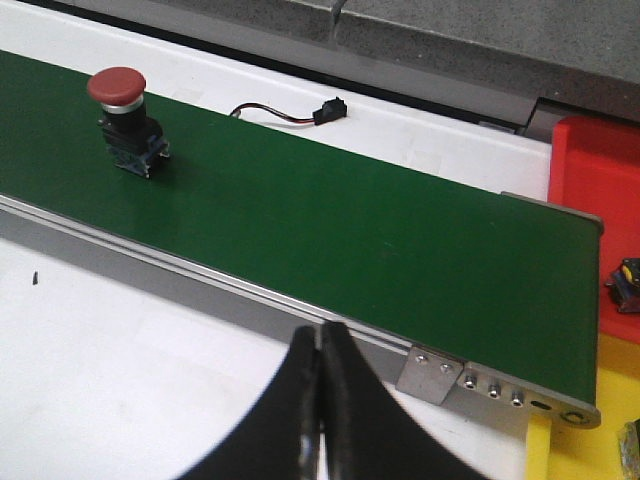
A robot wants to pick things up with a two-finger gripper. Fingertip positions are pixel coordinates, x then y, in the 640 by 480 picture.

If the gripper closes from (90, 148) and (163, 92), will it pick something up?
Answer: Yes

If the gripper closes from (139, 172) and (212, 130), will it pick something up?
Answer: No

